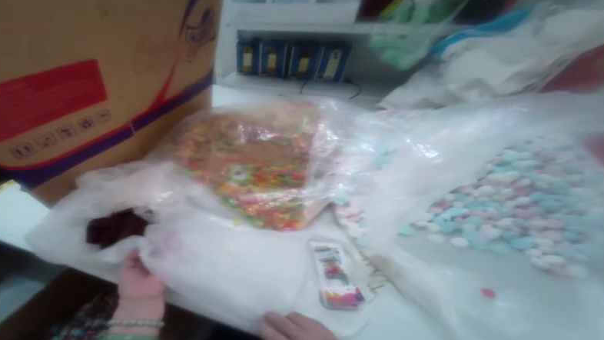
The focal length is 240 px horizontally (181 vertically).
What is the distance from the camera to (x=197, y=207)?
50.6 centimetres

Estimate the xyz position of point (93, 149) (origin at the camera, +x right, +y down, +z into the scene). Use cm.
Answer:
(-42.8, -6.2, 42.5)

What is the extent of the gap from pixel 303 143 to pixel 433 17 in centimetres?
68.9

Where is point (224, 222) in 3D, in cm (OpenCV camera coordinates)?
(-15.9, 14.6, 48.1)

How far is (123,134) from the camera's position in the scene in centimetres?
49.2

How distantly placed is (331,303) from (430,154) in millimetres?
395

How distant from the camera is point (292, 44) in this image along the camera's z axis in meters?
1.253

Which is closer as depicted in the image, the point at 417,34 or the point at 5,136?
the point at 5,136

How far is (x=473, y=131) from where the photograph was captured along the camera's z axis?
590mm

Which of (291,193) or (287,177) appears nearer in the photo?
(291,193)

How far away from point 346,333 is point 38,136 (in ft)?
2.069

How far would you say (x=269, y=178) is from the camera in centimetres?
63.5

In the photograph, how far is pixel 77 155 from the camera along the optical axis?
0.395 metres

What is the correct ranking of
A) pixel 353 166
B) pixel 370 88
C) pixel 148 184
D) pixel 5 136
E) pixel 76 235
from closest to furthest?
pixel 5 136, pixel 76 235, pixel 148 184, pixel 353 166, pixel 370 88

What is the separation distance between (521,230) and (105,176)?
0.893 m

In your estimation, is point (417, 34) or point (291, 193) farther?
point (417, 34)

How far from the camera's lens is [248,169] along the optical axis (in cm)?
66.3

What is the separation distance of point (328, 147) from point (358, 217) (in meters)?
0.239

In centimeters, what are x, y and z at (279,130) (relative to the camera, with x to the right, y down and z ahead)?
(-6.8, -14.9, 73.8)

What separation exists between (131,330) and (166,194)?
30.2 centimetres

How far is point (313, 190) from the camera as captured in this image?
0.562 meters

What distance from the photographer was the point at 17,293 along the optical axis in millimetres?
695

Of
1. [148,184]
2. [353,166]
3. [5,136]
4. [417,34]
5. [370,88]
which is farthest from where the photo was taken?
[370,88]
